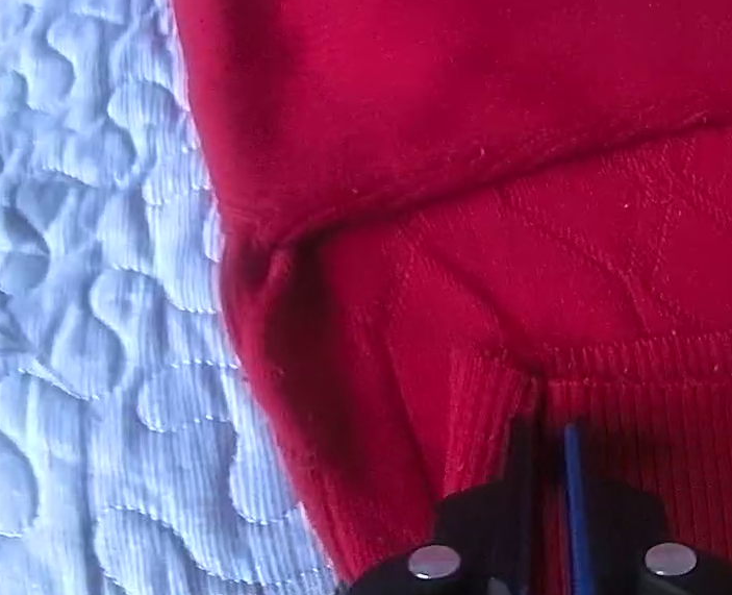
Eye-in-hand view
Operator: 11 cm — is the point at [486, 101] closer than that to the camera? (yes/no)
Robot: No.
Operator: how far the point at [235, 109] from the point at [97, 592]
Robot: 12.6 cm.
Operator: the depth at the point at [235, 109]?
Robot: 16.9 cm.
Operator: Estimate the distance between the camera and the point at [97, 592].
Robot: 12.7 cm.
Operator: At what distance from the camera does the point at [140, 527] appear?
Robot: 13.5 cm.
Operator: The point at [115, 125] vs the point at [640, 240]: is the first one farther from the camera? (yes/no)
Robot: Yes.
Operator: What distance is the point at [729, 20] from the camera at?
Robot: 17.5 cm.
